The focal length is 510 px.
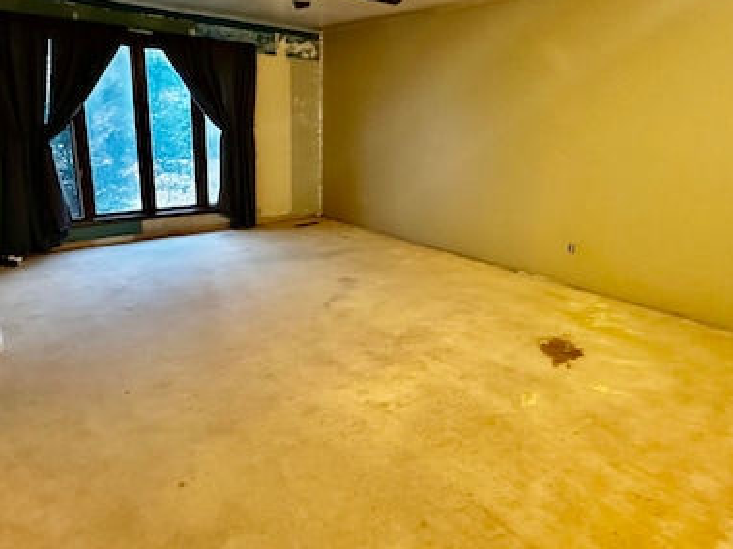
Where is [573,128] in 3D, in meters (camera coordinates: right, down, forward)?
(1.61, -1.15, 3.85)

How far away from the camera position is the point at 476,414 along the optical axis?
2.35 metres

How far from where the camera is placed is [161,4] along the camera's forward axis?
4.58 m

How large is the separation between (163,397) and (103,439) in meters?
0.33

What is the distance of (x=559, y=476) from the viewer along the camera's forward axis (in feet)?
6.51

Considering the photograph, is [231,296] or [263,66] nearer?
[231,296]

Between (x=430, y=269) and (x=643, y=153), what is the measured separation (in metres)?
1.85

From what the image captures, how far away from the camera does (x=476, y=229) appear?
4.71m

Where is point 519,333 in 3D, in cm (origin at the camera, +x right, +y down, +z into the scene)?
(95, 35, 317)

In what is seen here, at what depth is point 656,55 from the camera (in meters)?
3.31

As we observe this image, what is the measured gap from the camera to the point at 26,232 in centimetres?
432

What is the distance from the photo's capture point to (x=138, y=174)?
5.01 m

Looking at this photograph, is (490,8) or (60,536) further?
(490,8)

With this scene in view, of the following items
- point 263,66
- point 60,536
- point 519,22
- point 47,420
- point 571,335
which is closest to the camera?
point 60,536

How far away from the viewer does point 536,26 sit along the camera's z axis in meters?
3.90

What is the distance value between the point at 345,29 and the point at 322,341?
4.02 metres

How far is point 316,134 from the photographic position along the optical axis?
6067 mm

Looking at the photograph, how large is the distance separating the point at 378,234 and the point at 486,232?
1365mm

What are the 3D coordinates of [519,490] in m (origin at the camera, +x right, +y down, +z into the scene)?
(0.56, 0.78, 1.92)

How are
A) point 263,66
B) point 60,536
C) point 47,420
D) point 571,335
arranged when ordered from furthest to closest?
point 263,66 > point 571,335 > point 47,420 > point 60,536

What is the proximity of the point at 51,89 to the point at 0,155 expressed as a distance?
0.69 metres

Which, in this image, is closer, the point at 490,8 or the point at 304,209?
the point at 490,8

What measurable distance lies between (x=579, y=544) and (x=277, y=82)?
207 inches
